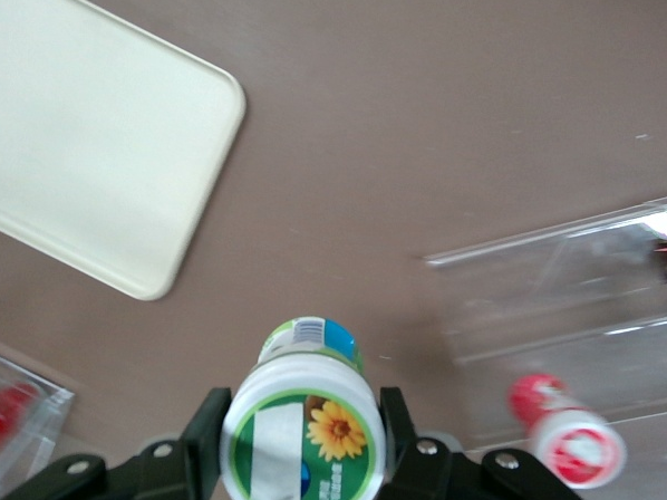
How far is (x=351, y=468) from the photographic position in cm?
13.4

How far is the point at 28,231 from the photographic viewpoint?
490 mm

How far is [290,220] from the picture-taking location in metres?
0.469

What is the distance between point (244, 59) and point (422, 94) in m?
0.186

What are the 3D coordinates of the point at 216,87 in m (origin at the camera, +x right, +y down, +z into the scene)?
(-0.122, -0.170, 0.450)

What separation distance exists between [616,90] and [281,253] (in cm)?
37.9

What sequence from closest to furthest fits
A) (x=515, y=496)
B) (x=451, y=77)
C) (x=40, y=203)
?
(x=515, y=496), (x=451, y=77), (x=40, y=203)

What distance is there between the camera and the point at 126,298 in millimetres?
497

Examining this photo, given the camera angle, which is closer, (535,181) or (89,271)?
(535,181)

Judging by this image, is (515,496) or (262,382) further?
(262,382)

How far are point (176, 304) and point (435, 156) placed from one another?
33.1 centimetres

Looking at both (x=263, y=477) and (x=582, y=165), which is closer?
(x=263, y=477)

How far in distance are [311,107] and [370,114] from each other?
2.43 inches

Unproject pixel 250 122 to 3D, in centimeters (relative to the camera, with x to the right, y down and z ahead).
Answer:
(-8.8, -13.5, 45.5)

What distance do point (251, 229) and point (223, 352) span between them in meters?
0.149

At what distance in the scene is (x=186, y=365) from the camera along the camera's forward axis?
1.657 ft

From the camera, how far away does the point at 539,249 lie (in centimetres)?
45.4

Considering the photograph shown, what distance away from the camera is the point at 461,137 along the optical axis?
0.442 metres

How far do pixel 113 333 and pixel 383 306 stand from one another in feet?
1.046

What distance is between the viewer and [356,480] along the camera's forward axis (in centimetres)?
13.4

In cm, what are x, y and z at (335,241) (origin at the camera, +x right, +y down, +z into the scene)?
(0.2, -0.9, 46.9)

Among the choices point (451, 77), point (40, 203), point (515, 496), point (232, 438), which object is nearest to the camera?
point (515, 496)

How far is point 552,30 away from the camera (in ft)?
1.380
